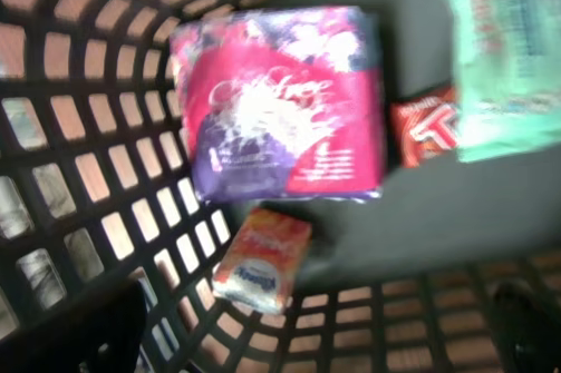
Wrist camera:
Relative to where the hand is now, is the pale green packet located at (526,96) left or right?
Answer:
right
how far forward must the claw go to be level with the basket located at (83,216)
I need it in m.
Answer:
0.087 m
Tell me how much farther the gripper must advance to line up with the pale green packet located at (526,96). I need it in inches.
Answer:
5.6 in
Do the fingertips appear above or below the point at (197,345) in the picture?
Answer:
above
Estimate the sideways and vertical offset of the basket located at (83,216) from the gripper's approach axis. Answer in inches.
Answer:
left by 4.7 in and down by 1.2 in
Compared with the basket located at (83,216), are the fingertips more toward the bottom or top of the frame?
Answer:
bottom
